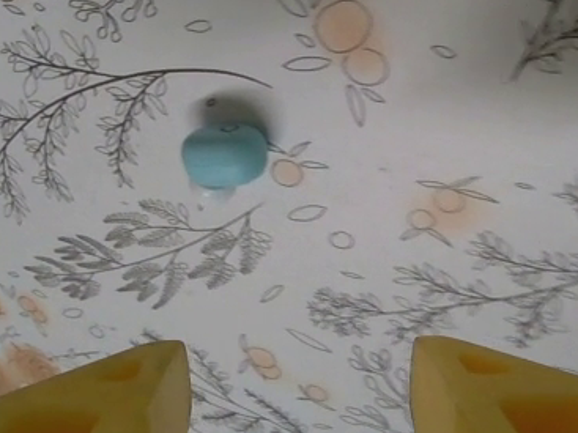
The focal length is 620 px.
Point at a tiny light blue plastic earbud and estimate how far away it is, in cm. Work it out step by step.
Position in the image: (222, 155)
Opposite edges: (183, 157), (266, 157)
Size in pixels = 266 - 183 = 83 px
Physical size ~ 2.0 cm
Distance = focal length * physical size / size in pixels = 620 * 2.0 / 83 = 14.9 cm
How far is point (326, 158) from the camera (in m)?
0.147
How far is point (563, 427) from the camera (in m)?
0.072
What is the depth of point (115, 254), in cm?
19.8
